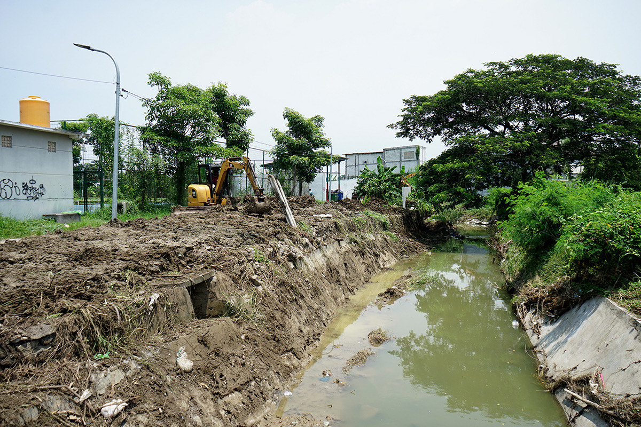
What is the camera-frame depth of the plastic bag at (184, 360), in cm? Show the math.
Edges: (178, 349), (191, 371)
Actual size across the view ≈ 32.4 cm
Size in the image = √((191 - 178)² + (371 - 349)²) = 26 px
Focal length ≈ 360 px
Depth = focal length × actual size / size in the image = 360 × 32.4 / 26 = 448.6 cm
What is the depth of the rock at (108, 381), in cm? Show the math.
Edges: (94, 390), (122, 371)
Actual size across the view ≈ 35.5 cm
Size in the image = √((122 - 94)² + (390 - 371)²) = 34 px
Depth = focal length × actual size / size in the image = 360 × 35.5 / 34 = 375.9 cm
